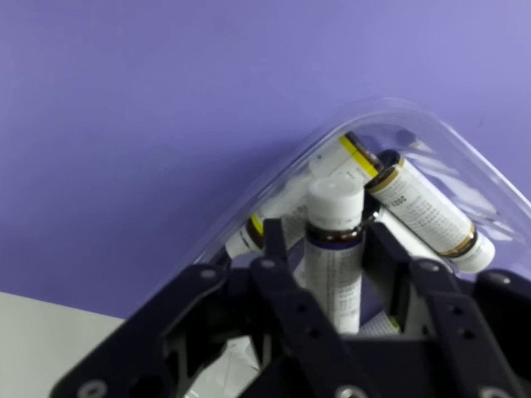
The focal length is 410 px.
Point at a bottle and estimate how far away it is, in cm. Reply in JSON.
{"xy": [334, 197], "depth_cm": 15.4}
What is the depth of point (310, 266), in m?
0.168
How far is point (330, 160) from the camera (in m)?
0.169
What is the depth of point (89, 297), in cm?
25.4
